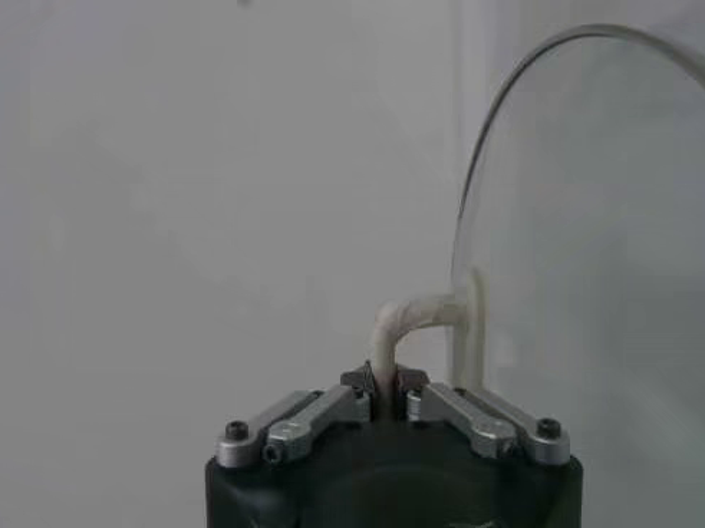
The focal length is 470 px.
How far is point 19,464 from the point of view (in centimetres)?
57.6

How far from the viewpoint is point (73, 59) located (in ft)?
1.693

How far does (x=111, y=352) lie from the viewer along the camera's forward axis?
56.0cm

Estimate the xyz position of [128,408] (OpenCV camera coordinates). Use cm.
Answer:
(-27.2, 17.5, 56.9)

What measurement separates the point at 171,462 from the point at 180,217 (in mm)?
302

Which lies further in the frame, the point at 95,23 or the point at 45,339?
the point at 45,339

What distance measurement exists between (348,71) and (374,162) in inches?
4.14

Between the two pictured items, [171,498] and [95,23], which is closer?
[95,23]

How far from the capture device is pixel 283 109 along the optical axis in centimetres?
53.1

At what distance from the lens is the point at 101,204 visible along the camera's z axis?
538mm

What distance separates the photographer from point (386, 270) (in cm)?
56.0

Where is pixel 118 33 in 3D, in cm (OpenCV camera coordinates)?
(-25.6, -25.1, 51.4)

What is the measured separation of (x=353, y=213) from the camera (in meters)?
0.550

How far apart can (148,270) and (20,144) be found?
197 millimetres

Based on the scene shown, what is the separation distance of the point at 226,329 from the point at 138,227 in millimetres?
154

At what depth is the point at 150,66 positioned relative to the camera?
52.0 centimetres

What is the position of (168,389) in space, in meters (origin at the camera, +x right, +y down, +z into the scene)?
(-0.222, 0.151, 0.568)

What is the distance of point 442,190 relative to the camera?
0.550 meters

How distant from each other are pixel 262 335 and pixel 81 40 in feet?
1.254

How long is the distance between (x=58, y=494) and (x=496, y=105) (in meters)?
0.675
